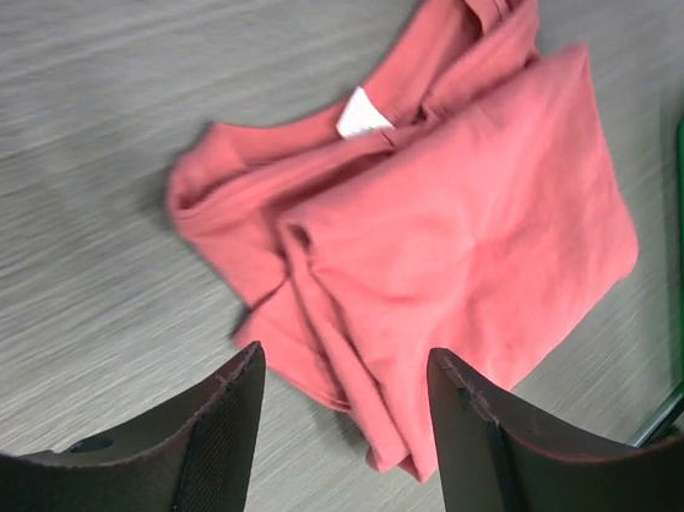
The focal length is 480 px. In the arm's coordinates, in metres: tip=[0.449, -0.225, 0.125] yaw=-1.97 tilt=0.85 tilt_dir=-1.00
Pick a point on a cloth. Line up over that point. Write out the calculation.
Cloth: at (466, 229)
Spot straight below the gripper: (234, 295)
Error right in the picture ≈ 0.133 m
Error up in the picture ≈ 0.028 m
Picture right, in the arm's axes = (cos(yaw), sin(yaw)) = (cos(-1.97), sin(-1.97)) = (-0.389, -0.921)
Picture up, in the arm's axes = (-sin(yaw), cos(yaw)) = (0.921, -0.389)
Move = error right · picture right + error up · picture up = 0.133 · (-0.389, -0.921) + 0.028 · (0.921, -0.389) = (-0.026, -0.133) m
Target = tip + move = (0.449, -0.225) + (-0.026, -0.133) = (0.423, -0.358) m
Distance to move = √((-0.026)² + (-0.133)²) = 0.136 m
Lined up already (within 0.02 m)? 0.136 ≥ 0.02, so no
